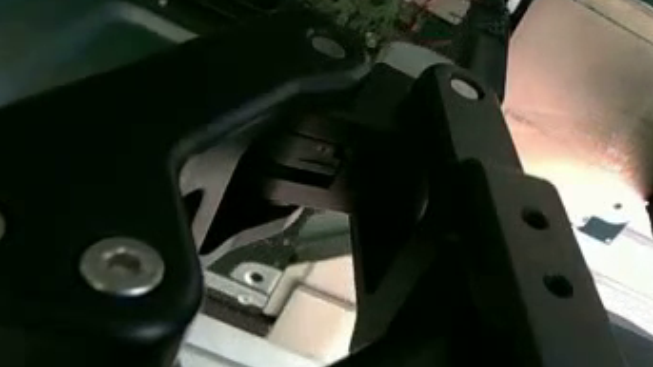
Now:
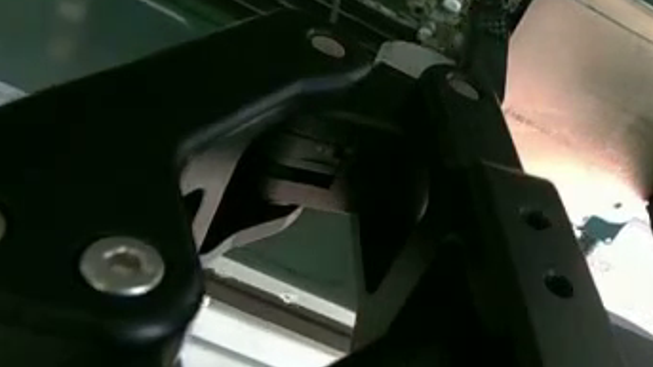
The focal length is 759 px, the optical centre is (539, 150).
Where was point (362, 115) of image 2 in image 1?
on the gripper
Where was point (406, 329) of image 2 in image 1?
on the gripper
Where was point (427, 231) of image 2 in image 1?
on the gripper
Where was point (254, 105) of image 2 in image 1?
on the gripper
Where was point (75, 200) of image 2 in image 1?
on the gripper
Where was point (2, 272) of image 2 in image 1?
on the gripper
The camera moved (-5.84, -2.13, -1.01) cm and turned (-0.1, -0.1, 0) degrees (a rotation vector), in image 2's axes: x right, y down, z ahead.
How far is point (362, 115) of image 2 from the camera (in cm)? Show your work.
Same point in image 1: it moves with the camera, so can't triangulate
Estimated depth ≈ 10.3 cm
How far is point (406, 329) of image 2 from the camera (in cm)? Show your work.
Same point in image 1: it moves with the camera, so can't triangulate
Estimated depth ≈ 7.6 cm
